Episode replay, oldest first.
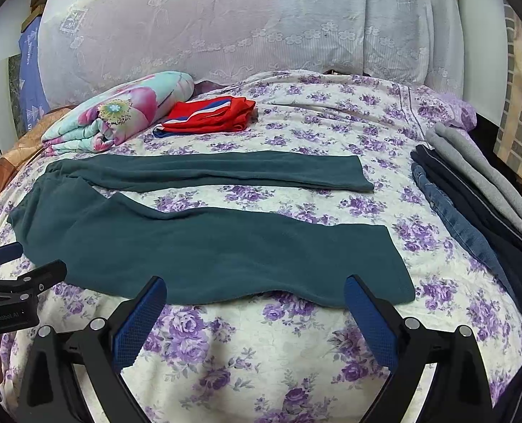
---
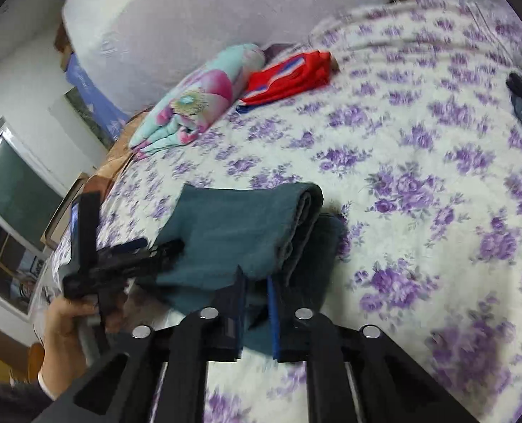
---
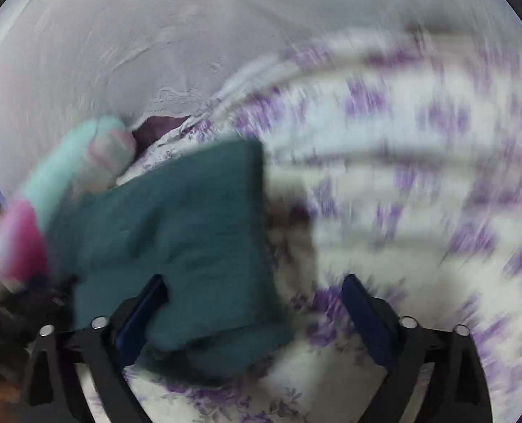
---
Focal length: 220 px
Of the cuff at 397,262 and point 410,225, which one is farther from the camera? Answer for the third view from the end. point 410,225
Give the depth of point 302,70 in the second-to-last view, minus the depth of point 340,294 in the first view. 25 cm
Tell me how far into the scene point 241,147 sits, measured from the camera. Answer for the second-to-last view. 39 cm
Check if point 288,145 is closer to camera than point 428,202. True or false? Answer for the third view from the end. false
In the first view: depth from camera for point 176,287 18 cm
